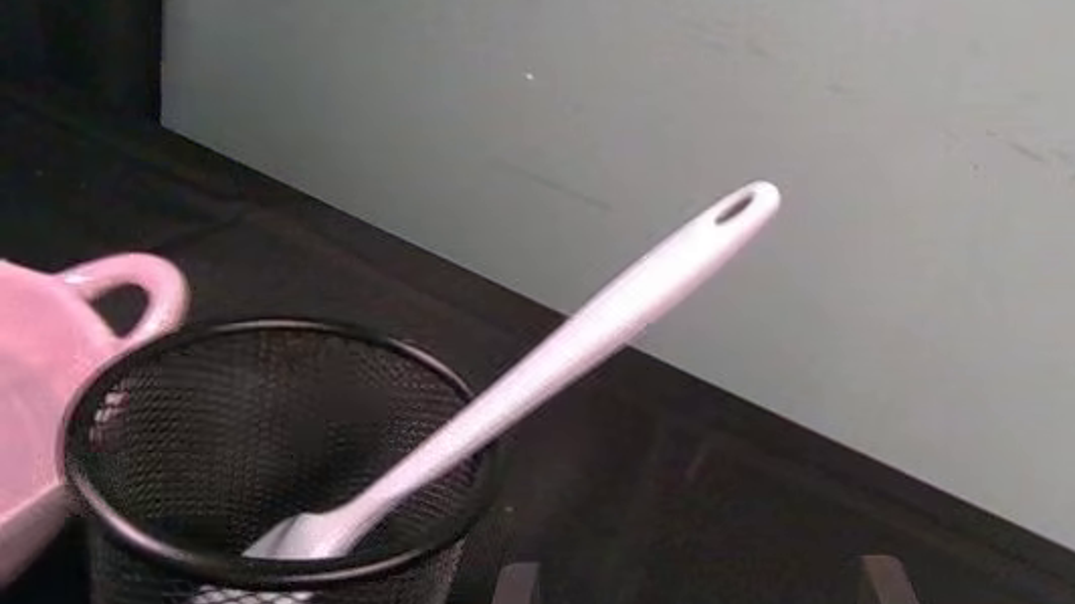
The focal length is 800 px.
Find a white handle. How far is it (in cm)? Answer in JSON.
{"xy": [702, 245], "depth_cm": 17.9}
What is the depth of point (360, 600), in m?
0.156
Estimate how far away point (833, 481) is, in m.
0.390
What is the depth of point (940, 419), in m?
0.733
